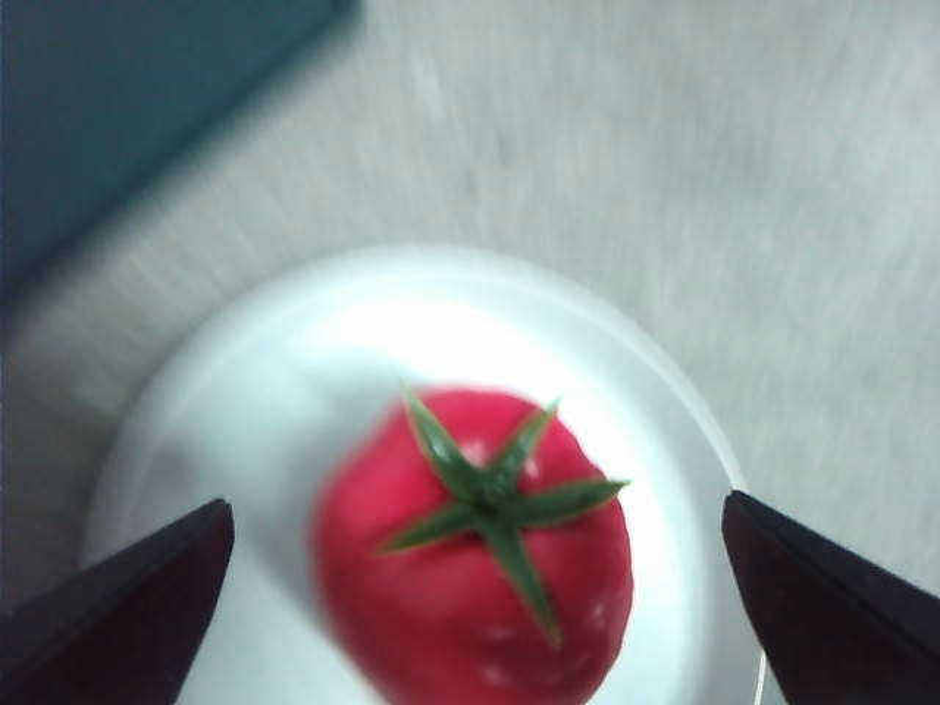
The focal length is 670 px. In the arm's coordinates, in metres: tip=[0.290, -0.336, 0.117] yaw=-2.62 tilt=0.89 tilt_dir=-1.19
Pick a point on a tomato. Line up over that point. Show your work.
Tomato: at (476, 580)
Going straight down, the gripper lands at: (463, 551)
Offset right in the picture ≈ 0.002 m
Offset up in the picture ≈ -0.006 m
Picture right, in the arm's axes = (cos(yaw), sin(yaw)) = (cos(-2.62), sin(-2.62)) = (-0.867, -0.498)
Picture up, in the arm's axes = (-sin(yaw), cos(yaw)) = (0.498, -0.867)
Move = offset right * picture right + offset up * picture up = 0.002 * (-0.867, -0.498) + (-0.006) * (0.498, -0.867) = (-0.005, 0.004) m
Target = tip + move = (0.290, -0.336) + (-0.005, 0.004) = (0.285, -0.332) m
Distance to move = sqrt((-0.005)^2 + 0.004^2) = 0.006 m
Already lined up (within 0.02 m)? 0.006 < 0.02, so yes
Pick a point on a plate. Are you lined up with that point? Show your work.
Plate: at (281, 381)
Going straight down, the gripper lands at: (463, 551)
Offset right in the picture ≈ -0.053 m
Offset up in the picture ≈ 0.063 m
Picture right, in the arm's axes = (cos(yaw), sin(yaw)) = (cos(-2.62), sin(-2.62)) = (-0.867, -0.498)
Picture up, in the arm's axes = (-sin(yaw), cos(yaw)) = (0.498, -0.867)
Move = offset right * picture right + offset up * picture up = -0.053 * (-0.867, -0.498) + 0.063 * (0.498, -0.867) = (0.077, -0.028) m
Target = tip + move = (0.290, -0.336) + (0.077, -0.028) = (0.367, -0.364) m
Distance to move = sqrt(0.077^2 + (-0.028)^2) = 0.082 m
Lined up (within 0.02 m)? 0.082 >= 0.02, so no
